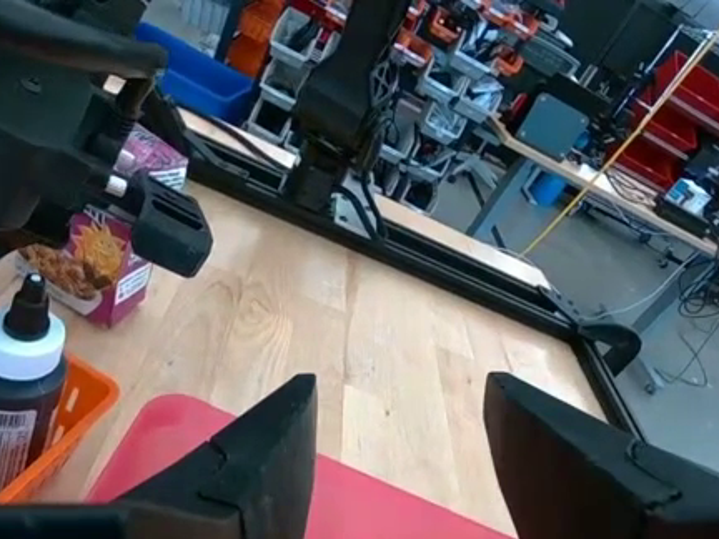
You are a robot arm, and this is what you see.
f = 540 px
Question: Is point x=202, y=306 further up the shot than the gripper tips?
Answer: yes

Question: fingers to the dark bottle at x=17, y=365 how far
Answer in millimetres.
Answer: 158

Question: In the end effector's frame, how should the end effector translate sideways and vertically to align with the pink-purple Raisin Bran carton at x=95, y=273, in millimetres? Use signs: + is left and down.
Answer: (+163, +41)

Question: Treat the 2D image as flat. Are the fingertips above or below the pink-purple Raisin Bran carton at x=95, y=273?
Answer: below

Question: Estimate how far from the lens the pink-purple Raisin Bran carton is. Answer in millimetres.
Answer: 321

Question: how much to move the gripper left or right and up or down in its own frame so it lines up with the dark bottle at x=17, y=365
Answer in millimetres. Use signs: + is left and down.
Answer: (+132, +35)

